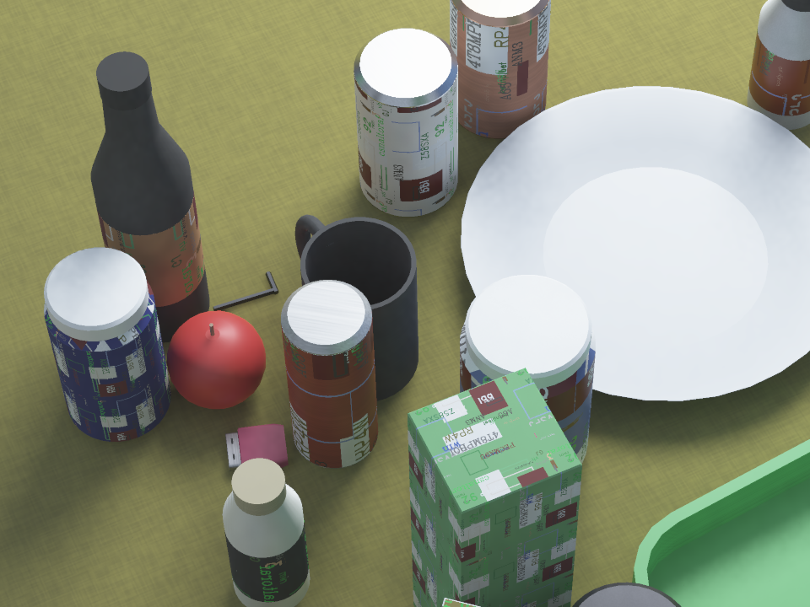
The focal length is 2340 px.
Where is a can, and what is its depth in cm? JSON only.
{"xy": [407, 121], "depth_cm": 147.7}
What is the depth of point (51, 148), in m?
1.604
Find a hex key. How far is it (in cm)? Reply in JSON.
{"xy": [251, 297], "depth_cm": 152.4}
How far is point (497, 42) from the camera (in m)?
1.516
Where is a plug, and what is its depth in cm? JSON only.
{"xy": [256, 445], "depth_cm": 145.2}
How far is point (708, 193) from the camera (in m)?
1.566
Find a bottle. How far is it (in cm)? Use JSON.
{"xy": [148, 194], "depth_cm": 139.0}
